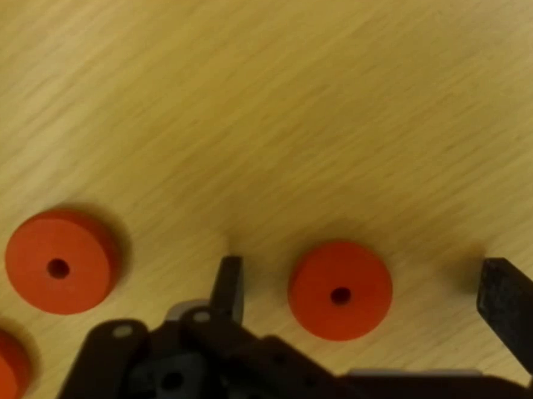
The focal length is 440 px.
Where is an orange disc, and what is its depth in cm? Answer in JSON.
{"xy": [341, 270], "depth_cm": 15.2}
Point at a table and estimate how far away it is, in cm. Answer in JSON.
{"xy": [404, 113], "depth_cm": 14.8}
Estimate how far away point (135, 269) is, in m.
0.16
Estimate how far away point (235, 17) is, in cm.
13.9
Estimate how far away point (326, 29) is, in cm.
14.0
